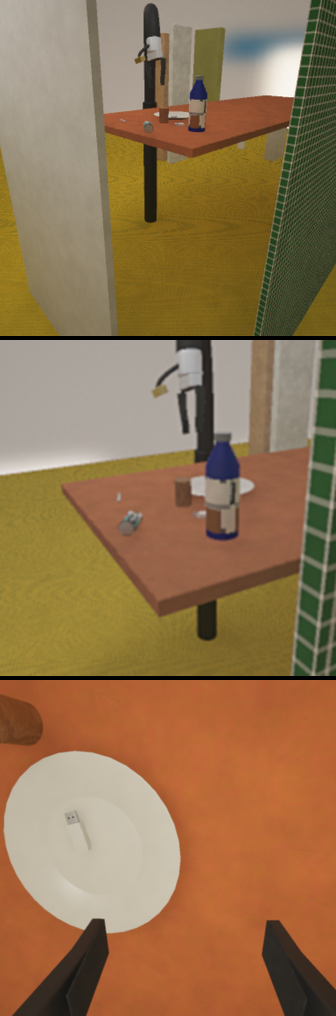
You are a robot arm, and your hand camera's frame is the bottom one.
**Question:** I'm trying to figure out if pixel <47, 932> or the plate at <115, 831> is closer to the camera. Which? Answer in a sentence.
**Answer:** Comparing pixel <47, 932> with the plate at <115, 831>, the nearer to the camera is the plate at <115, 831>.

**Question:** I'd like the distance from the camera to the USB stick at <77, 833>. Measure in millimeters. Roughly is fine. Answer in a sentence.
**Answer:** From the viewpoint of this photo, the USB stick at <77, 833> is 265 mm away.

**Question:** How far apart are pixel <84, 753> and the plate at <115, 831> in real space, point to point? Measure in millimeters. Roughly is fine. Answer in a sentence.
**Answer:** The vector from pixel <84, 753> to the plate at <115, 831> has a length of 78 mm.

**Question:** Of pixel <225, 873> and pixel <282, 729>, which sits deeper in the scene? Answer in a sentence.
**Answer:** For pixel <225, 873> versus pixel <282, 729>, the deeper object is pixel <225, 873>.

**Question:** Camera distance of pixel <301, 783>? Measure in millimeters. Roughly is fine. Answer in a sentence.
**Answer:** From the look of it, pixel <301, 783> is 214 mm from the camera.

